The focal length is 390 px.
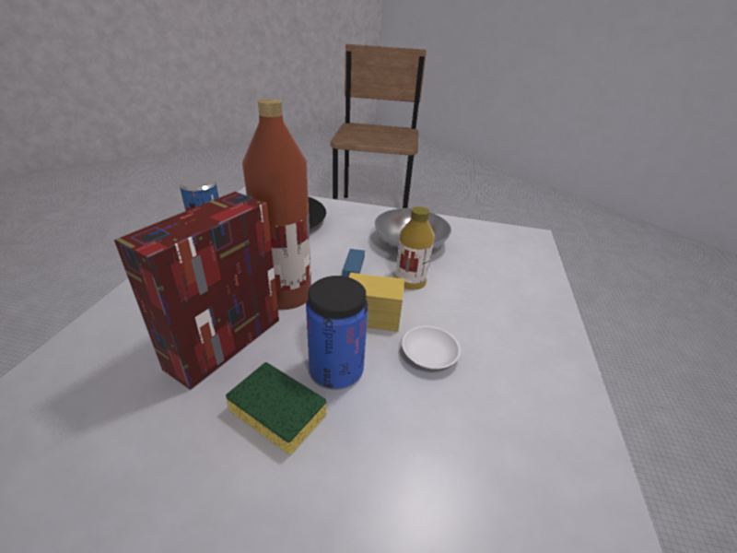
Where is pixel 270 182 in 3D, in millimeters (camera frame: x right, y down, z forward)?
(-130, -124, 516)

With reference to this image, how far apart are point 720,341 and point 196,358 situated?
195.9 cm

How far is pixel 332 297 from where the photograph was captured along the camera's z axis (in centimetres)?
45.7

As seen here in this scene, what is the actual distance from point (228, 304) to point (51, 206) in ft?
7.761

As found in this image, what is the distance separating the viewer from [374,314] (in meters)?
0.600

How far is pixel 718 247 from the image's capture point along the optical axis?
2215 mm

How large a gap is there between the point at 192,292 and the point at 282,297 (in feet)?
0.623

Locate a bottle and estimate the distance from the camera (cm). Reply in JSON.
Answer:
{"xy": [415, 250], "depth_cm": 65.8}

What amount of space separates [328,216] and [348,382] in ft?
1.664

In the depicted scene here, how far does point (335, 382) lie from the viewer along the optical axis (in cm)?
50.5

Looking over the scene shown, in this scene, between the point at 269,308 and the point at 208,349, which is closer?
the point at 208,349

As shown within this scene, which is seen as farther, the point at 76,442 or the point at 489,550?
the point at 76,442

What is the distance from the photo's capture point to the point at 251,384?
0.480 m

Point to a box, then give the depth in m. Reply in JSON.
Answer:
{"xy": [204, 283], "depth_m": 0.460}

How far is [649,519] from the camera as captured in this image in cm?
40.4

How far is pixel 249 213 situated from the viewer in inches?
19.01

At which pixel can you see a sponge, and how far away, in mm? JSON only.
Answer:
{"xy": [277, 406], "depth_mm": 456}

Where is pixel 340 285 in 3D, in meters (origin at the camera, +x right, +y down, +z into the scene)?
(-0.034, 0.011, 0.477)

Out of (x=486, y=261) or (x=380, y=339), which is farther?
(x=486, y=261)

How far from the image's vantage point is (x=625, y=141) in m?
2.403

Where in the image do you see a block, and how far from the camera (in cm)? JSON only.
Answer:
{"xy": [353, 262], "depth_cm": 74.1}
